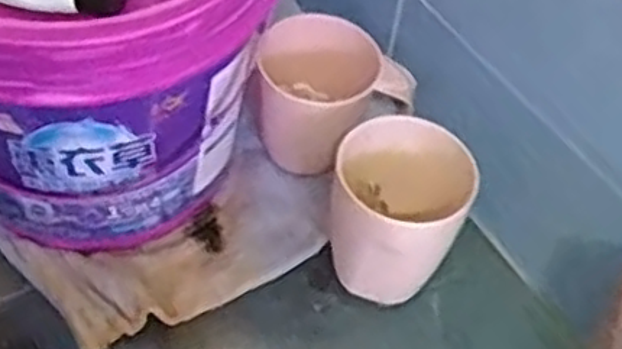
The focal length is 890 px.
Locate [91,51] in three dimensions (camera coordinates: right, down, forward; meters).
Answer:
(-0.104, -0.058, 0.414)

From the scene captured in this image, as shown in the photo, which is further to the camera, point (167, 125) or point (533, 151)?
point (533, 151)

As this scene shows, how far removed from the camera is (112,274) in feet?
1.832

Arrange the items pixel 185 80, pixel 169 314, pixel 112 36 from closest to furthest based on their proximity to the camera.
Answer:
pixel 112 36
pixel 185 80
pixel 169 314

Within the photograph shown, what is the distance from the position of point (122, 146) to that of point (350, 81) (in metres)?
0.181

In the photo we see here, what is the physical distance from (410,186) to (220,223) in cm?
13.1

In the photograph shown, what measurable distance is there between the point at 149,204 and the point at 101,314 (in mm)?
72

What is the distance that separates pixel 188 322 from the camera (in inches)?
22.01

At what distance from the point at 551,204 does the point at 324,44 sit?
0.579 feet

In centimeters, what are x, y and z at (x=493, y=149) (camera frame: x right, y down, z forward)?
(12.2, -1.7, 61.8)

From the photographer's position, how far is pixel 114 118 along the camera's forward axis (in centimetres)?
46.3

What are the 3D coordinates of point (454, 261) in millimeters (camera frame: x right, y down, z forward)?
(89, 54, 578)

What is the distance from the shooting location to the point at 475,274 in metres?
0.573

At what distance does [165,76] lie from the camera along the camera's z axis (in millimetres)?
448

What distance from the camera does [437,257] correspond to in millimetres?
560

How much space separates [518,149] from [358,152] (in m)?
0.124

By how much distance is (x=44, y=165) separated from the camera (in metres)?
0.490

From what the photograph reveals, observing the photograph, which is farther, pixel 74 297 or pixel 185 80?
pixel 74 297

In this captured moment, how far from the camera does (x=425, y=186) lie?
0.551 metres

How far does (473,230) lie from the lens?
22.63 inches

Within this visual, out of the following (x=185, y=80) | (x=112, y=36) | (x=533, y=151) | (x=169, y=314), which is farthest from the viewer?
(x=533, y=151)

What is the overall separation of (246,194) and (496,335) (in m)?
0.182

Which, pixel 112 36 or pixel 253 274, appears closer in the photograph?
pixel 112 36
